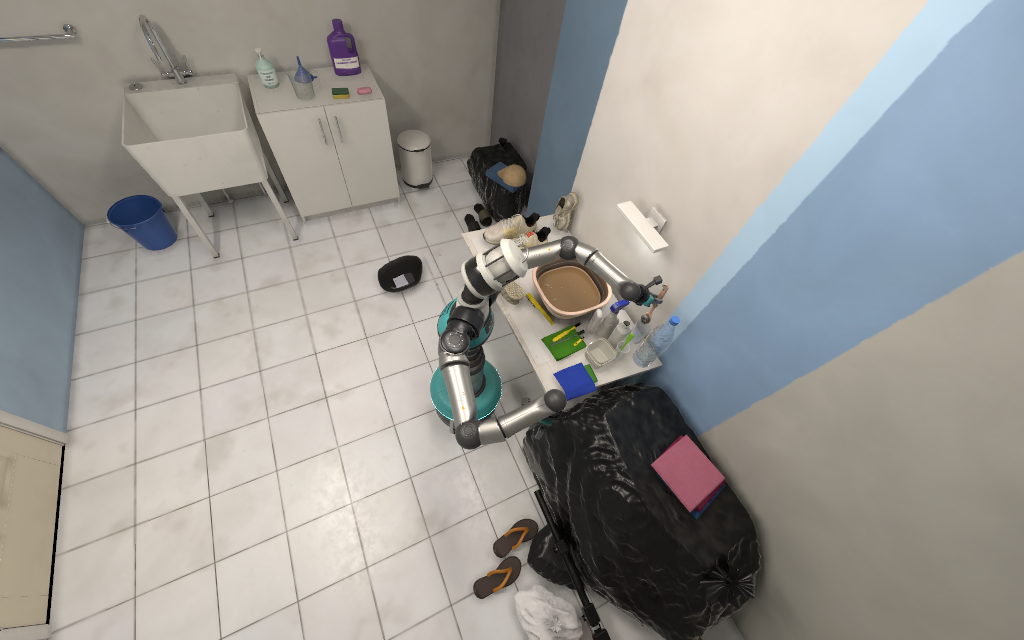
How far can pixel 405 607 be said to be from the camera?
5.888ft

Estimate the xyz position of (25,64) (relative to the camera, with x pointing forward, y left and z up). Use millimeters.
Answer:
(2001, 2449, 1286)

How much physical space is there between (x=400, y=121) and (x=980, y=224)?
10.471 feet

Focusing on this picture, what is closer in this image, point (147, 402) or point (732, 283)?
point (732, 283)

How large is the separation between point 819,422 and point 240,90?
10.573 feet

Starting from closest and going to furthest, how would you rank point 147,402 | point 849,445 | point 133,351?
point 849,445
point 147,402
point 133,351

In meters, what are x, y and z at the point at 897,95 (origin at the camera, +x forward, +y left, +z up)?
(0.826, -0.801, 0.466)

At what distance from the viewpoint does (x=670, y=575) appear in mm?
1550

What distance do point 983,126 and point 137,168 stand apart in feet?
12.527

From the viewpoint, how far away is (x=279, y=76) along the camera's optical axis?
245.1 cm

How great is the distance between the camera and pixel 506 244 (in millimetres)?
1193

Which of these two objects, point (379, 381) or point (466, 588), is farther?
point (379, 381)

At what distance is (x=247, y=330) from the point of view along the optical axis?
2429mm

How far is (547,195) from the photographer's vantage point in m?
2.292

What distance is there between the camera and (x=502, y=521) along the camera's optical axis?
2026 mm

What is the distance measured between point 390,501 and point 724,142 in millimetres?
2092

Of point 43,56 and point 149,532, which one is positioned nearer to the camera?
point 149,532

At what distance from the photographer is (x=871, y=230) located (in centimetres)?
93.7

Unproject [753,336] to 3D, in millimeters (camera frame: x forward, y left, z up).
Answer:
(1321, -802, -55)

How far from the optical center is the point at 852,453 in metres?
1.139

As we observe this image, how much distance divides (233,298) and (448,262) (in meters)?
1.391

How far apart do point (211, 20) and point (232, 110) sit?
444mm

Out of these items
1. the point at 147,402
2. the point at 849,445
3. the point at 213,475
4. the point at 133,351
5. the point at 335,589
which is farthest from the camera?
the point at 133,351
